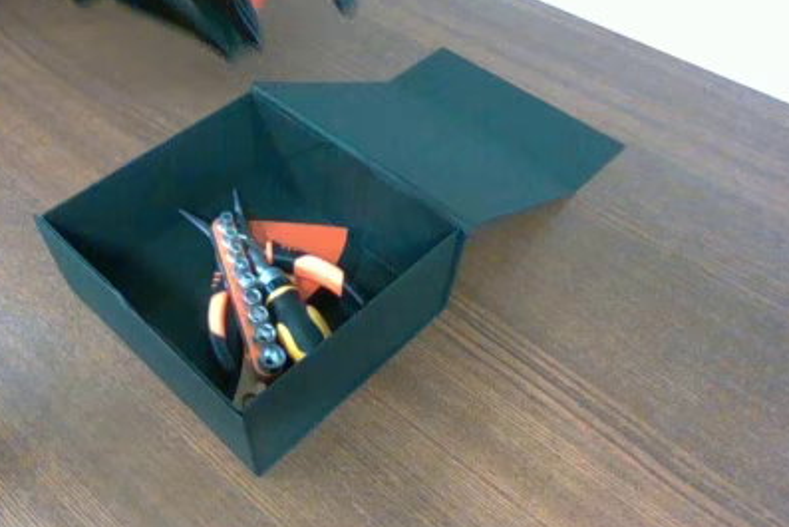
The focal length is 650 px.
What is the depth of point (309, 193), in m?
0.499
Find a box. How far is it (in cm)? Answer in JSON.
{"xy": [404, 158], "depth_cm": 44.9}
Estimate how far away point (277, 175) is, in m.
0.515
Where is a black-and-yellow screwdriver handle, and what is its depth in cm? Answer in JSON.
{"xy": [303, 325], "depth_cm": 40.1}
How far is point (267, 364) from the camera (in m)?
0.391
